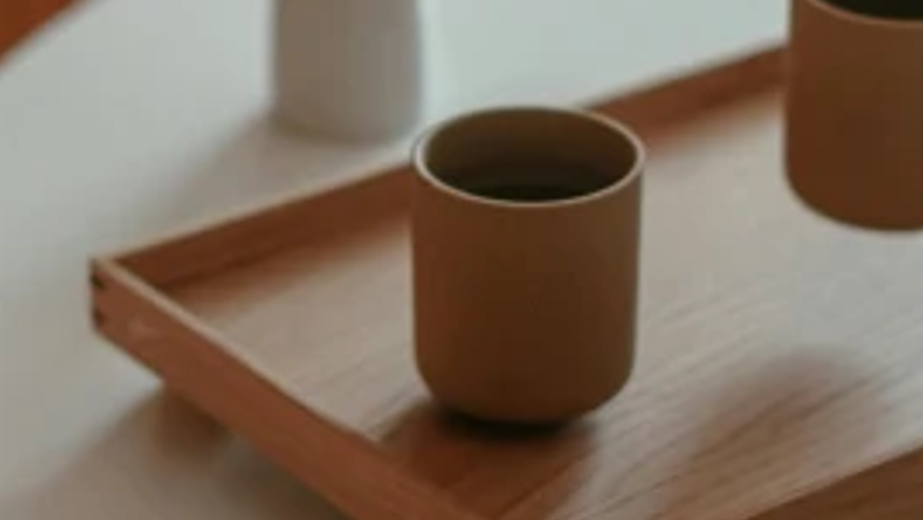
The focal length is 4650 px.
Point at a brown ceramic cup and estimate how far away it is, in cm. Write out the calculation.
Pixel: (525, 263)
Opposite edges: (518, 421), (532, 108)
Apparent span = sqrt((532 - 518)**2 + (421 - 108)**2) = 313 px
Real span ~ 10.0 cm
Distance = focal length * real span / apparent span = 4650 * 10.0 / 313 = 148.6 cm
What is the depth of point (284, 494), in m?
1.540
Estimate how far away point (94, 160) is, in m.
1.754
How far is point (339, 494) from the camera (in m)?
1.501
